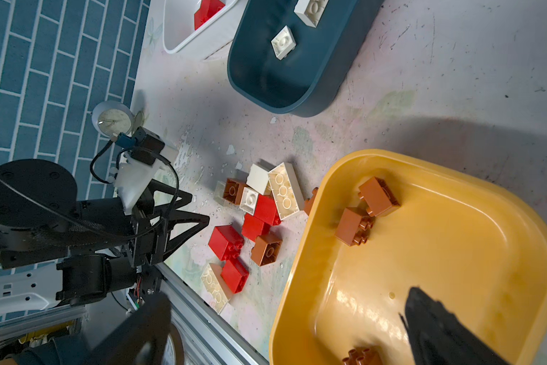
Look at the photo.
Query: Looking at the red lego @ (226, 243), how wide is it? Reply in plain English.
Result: A grasp on the red lego @ (226, 243) requires a jaw opening of about 5.3 cm.
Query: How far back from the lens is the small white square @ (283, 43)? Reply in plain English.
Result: From the lens, the small white square @ (283, 43) is about 35.2 cm away.
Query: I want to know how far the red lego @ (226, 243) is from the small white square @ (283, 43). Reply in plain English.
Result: Between the red lego @ (226, 243) and the small white square @ (283, 43), the distance is 28.6 cm.
